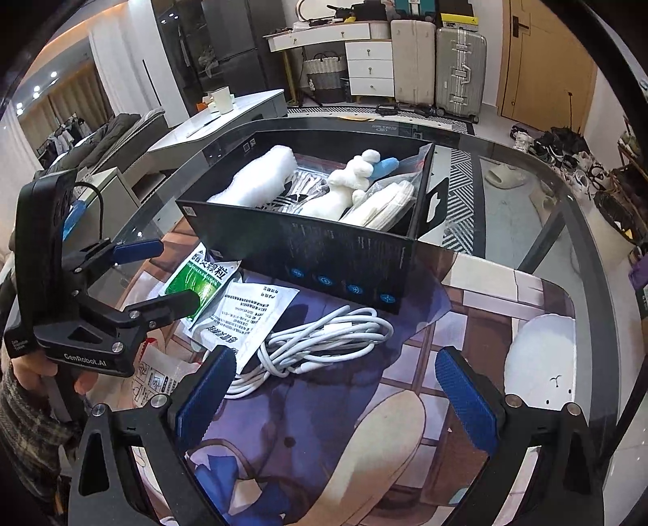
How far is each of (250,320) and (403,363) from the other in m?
0.101

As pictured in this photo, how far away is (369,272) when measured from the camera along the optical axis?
5.43 inches

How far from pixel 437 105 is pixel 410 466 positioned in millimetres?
1939

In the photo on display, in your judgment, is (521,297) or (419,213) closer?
(419,213)

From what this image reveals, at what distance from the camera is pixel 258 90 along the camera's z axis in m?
1.632

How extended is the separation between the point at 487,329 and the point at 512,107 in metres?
2.338

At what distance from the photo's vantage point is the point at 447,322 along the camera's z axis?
0.519ft

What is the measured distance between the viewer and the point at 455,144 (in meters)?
0.340

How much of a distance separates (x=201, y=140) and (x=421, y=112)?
1.440 metres

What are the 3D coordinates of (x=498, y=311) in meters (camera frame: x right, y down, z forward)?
(0.121, 0.023, 0.156)

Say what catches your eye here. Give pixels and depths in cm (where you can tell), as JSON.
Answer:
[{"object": "black box", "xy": [324, 251], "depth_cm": 13.9}, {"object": "red-trimmed clear bag", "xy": [162, 376]}, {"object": "coiled white cable", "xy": [324, 340]}, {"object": "printed mat", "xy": [364, 425], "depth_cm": 12.8}, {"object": "green-and-white sachet", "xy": [199, 279], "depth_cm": 18.5}, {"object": "white printed sachet", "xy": [252, 316], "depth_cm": 15.1}]

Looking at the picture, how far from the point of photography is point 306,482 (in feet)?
0.362

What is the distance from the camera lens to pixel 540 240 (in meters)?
0.319

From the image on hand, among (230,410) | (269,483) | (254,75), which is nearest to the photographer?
(269,483)

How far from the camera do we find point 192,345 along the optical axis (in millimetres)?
165

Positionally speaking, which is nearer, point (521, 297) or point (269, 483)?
point (269, 483)

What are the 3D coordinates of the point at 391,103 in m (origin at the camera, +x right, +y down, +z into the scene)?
(0.406, -1.297, 1.451)

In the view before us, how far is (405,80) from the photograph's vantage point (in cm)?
126.5
